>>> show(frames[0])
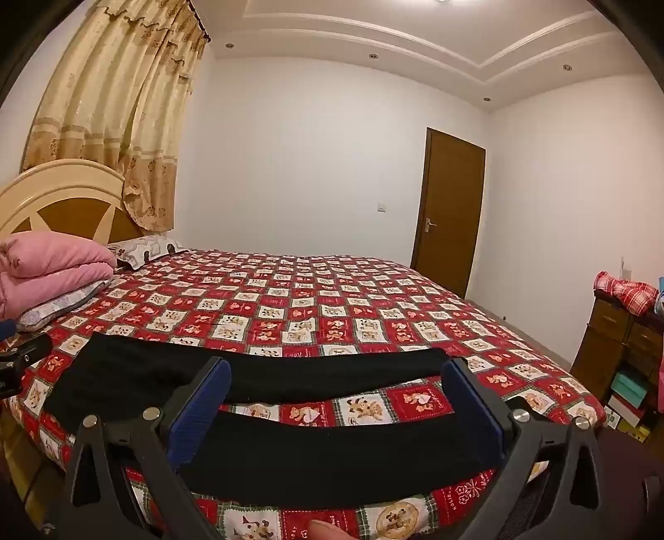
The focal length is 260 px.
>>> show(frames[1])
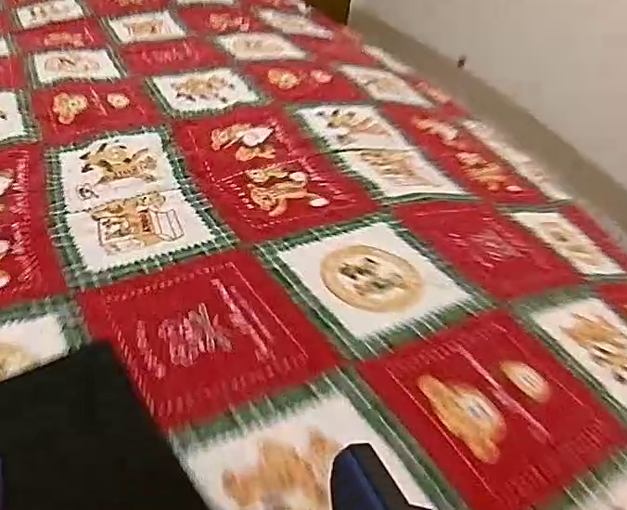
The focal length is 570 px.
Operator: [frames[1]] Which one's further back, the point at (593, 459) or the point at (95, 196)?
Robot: point at (95, 196)
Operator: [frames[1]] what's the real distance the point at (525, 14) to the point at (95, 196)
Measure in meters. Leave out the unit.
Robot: 2.11
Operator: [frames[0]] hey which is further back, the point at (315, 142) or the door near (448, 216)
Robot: door near (448, 216)
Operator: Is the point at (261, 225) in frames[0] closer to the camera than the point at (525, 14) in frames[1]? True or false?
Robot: False.
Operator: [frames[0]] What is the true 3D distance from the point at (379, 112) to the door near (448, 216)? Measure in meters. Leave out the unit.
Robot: 1.43
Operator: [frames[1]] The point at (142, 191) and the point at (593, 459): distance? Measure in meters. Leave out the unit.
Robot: 0.29
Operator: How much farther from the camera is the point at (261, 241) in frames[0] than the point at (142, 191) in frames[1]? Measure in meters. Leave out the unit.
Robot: 2.17
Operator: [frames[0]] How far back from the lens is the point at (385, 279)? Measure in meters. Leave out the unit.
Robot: 1.28
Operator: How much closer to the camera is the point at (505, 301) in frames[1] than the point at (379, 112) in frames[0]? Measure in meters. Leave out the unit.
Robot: 2.01
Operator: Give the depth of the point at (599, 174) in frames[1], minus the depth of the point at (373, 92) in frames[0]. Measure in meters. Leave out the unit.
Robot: -0.36
